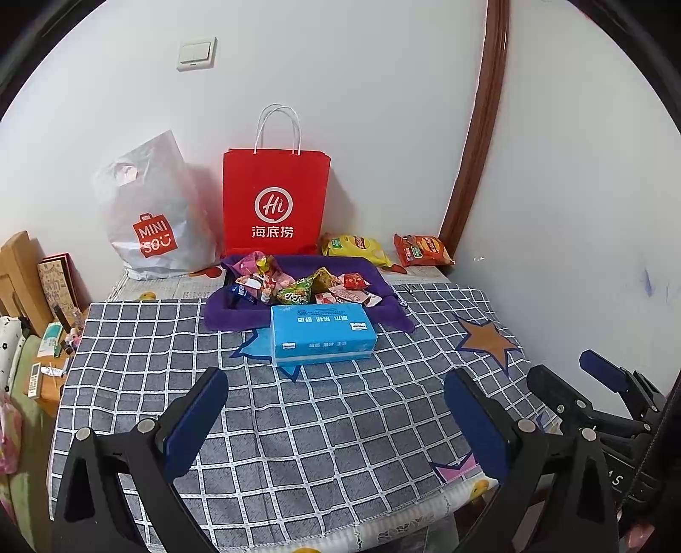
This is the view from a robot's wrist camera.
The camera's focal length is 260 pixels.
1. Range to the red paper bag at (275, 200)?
0.537 m.
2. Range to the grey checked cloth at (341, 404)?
0.341 m.
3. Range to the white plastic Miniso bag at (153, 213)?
0.418 m.
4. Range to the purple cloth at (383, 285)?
0.561 m.
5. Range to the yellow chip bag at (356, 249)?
0.685 m.
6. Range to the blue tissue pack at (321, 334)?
0.379 m.
